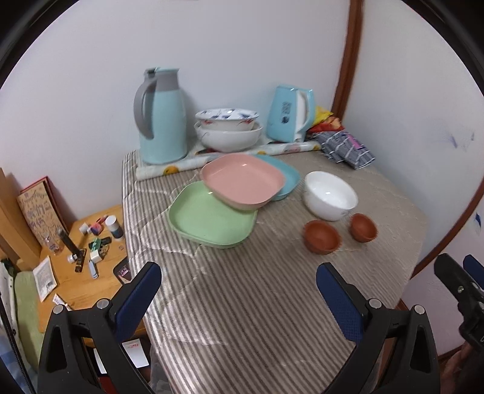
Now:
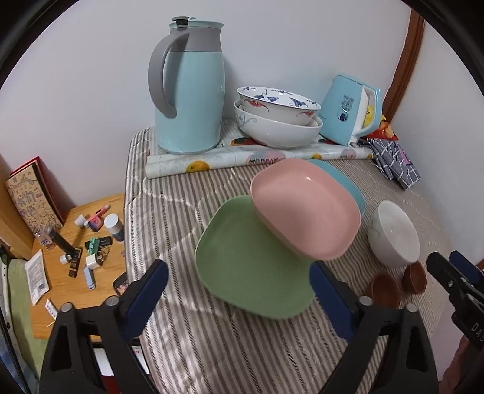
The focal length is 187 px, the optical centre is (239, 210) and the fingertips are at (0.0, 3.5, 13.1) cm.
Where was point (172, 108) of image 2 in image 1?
[151, 133]
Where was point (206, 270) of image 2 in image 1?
[176, 224]
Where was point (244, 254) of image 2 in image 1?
[202, 215]
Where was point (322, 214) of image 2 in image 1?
[255, 183]
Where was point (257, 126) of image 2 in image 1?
[210, 138]
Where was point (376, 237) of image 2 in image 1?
[306, 196]
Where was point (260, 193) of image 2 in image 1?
[209, 177]
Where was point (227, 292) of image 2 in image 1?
[190, 236]
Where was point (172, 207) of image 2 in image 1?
[155, 195]
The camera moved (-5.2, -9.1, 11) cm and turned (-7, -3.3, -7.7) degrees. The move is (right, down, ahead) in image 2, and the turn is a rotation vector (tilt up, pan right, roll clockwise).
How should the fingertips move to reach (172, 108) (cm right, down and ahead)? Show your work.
In image 1: (151, 133)
Lens distortion: too large to triangulate
Depth ≈ 24.1 cm
Right of the camera ≈ -10.1 cm
Down from the camera ≈ -15.5 cm
From the fingertips = (right, down, depth) - fingertips = (-10.1, -15.5, 24.1) - (0.0, 3.5, 13.1) = (-10.1, -19.0, 11.0) cm
Is that point where the fingertips would close? no
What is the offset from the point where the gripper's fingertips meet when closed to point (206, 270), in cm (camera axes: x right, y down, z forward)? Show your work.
In image 1: (176, 224)
Lens distortion: small
Without the rotation = (176, 224) rotated by (7, 3.3, 7.7) degrees = (188, 193)
Disparity in y = 193 - 270 = -77 px
Pixels from centre = 193 - 210 = -17 px
Depth = (focal length × move down - pixels from centre × move ahead) / disparity = (187 × (-9.1) - (-17) × 11) / (-77) = (-1701.7 - (-187)) / (-77) = -1514.7 / (-77) = 19.7 cm
Right of the camera ≈ -3.6 cm
Down from the camera ≈ 6.6 cm
From the fingertips = (right, down, depth) - fingertips = (-3.6, 6.6, 19.7) - (0.0, 3.5, 13.1) = (-3.6, 3.1, 6.6) cm
Is that point where the fingertips would close? no
